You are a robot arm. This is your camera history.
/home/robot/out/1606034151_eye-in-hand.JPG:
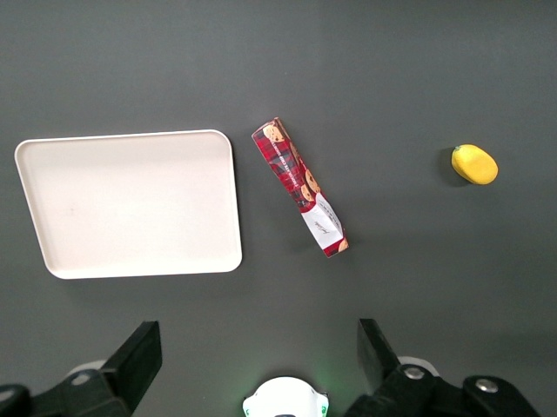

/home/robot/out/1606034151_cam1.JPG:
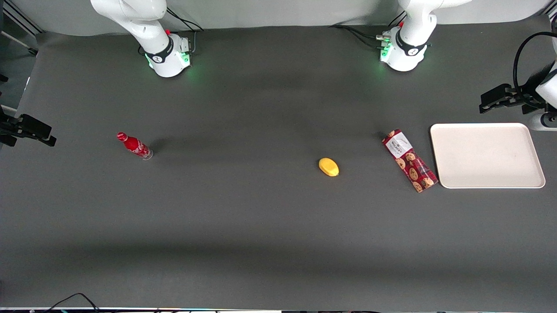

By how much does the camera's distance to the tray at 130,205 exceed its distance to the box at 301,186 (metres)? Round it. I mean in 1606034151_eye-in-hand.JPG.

roughly 0.09 m

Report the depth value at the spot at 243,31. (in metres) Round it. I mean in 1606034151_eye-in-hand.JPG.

roughly 0.51 m

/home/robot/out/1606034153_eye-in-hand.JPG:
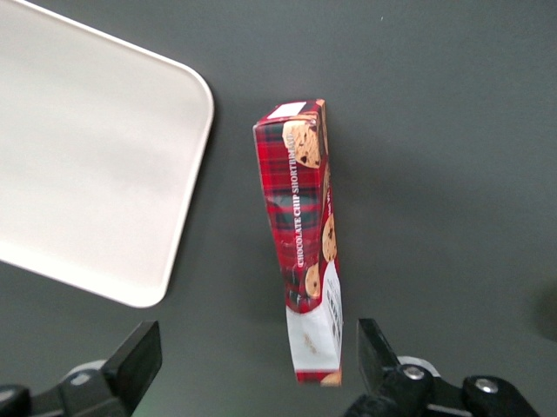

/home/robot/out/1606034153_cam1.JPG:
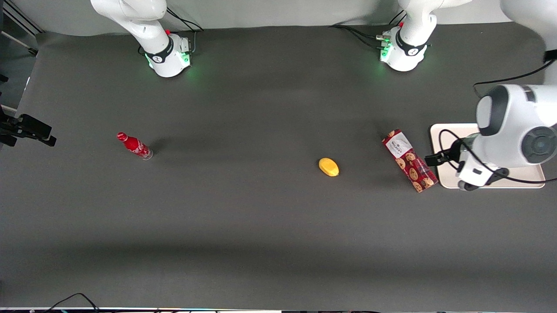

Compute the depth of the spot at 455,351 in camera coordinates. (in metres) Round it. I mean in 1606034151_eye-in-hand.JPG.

roughly 0.67 m

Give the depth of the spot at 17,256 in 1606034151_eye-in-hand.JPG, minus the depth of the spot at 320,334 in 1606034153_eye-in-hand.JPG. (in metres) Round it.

0.35 m

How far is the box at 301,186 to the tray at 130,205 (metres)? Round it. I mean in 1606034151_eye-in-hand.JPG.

roughly 0.31 m

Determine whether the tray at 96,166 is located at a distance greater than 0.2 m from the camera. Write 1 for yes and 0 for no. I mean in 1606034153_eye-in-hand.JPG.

1

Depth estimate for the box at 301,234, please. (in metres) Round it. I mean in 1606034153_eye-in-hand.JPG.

roughly 0.23 m

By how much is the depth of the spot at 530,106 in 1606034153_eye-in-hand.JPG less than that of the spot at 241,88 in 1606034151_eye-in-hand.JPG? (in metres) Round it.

0.28 m

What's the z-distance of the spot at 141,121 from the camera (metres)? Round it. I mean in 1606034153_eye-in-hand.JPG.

roughly 0.30 m

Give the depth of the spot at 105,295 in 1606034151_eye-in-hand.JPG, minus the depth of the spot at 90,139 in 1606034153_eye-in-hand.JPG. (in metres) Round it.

0.34 m

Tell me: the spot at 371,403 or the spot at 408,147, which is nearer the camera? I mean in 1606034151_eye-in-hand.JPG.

the spot at 371,403

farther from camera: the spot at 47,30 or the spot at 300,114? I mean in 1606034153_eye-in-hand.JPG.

the spot at 47,30

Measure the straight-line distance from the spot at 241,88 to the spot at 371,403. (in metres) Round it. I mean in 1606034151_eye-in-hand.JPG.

roughly 0.52 m

